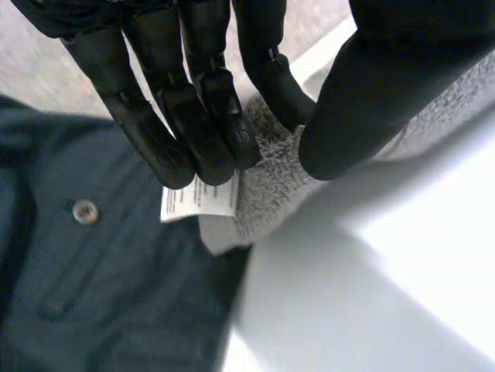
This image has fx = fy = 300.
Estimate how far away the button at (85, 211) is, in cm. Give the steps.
True size ~ 1.8 cm
Edge pixels: (85, 199), (85, 225)
Size in pixels = 225 - 199 = 26 px
Depth = focal length * true size / size in pixels = 300 * 1.8 / 26 = 20.8 cm
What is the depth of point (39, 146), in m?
0.206
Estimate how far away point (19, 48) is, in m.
0.444
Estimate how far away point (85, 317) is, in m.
0.172
